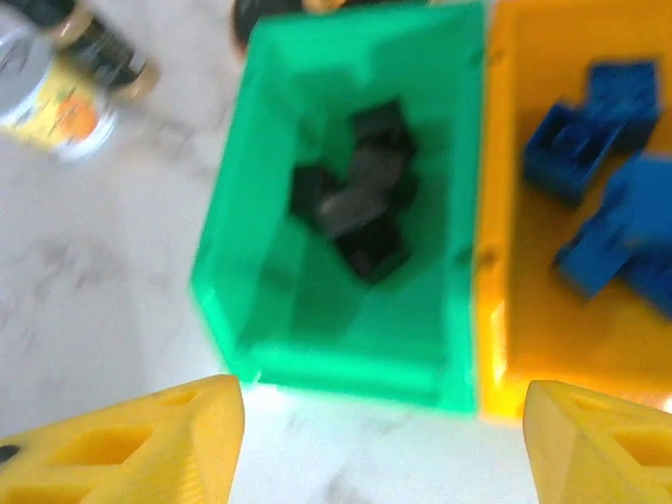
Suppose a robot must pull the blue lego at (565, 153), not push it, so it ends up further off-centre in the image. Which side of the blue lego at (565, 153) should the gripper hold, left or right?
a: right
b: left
a: right

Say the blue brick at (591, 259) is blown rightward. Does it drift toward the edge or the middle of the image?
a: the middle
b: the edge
b: the edge

